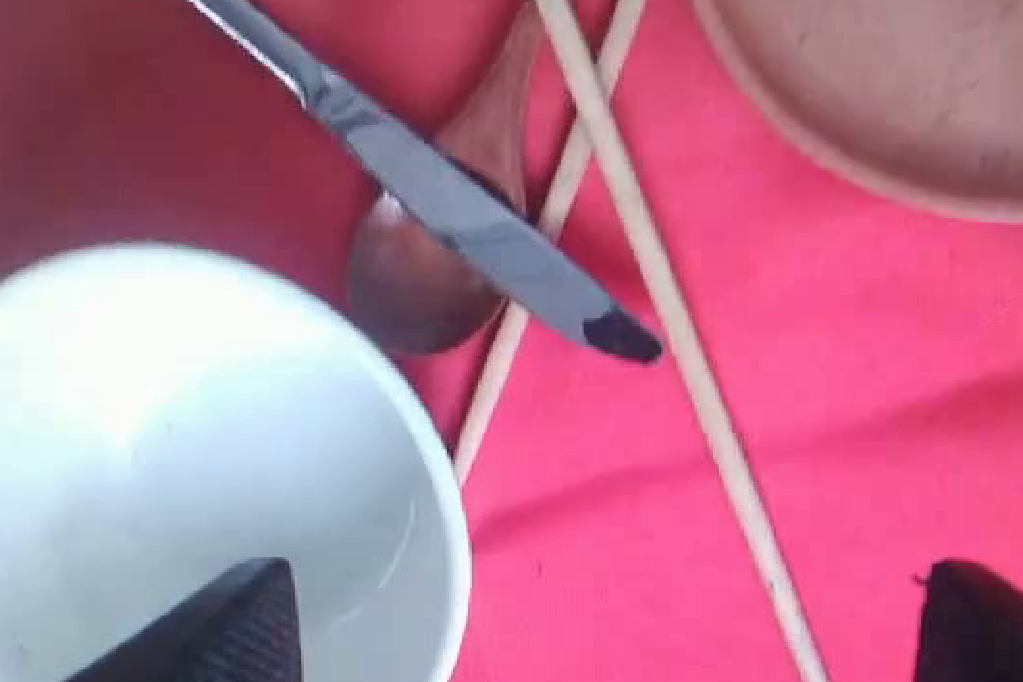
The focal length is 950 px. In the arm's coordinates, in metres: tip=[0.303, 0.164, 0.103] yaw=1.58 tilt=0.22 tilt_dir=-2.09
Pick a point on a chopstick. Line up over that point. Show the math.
Chopstick: pixel (690, 361)
Going straight down, the gripper lands at: (684, 384)
Error right in the image ≈ 0.001 m
Error up in the image ≈ 0.006 m
Image right, in the arm's axes = (cos(yaw), sin(yaw)) = (cos(1.58), sin(1.58)) = (-0.009, 1.000)
Image up, in the arm's axes = (-sin(yaw), cos(yaw)) = (-1.000, -0.009)
Move = error right × image right + error up × image up = 0.001 × (-0.009, 1.000) + 0.006 × (-1.000, -0.009) = (-0.006, 0.001) m
Goal = tip + move = (0.303, 0.164) + (-0.006, 0.001) = (0.297, 0.165) m
Length of the move = √((-0.006)² + 0.001²) = 0.006 m
Lined up to begin with (within 0.02 m)? 0.006 < 0.02, so yes
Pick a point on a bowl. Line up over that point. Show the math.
Bowl: pixel (166, 480)
Going straight down, the gripper lands at: (684, 384)
Error right in the image ≈ -0.129 m
Error up in the image ≈ -0.032 m
Image right, in the arm's axes = (cos(yaw), sin(yaw)) = (cos(1.58), sin(1.58)) = (-0.009, 1.000)
Image up, in the arm's axes = (-sin(yaw), cos(yaw)) = (-1.000, -0.009)
Move = error right × image right + error up × image up = -0.129 × (-0.009, 1.000) + (-0.032) × (-1.000, -0.009) = (0.033, -0.129) m
Goal = tip + move = (0.303, 0.164) + (0.033, -0.129) = (0.336, 0.035) m
Length of the move = √(0.033² + (-0.129)²) = 0.133 m
Lined up to begin with (within 0.02 m)? 0.133 ≥ 0.02, so no
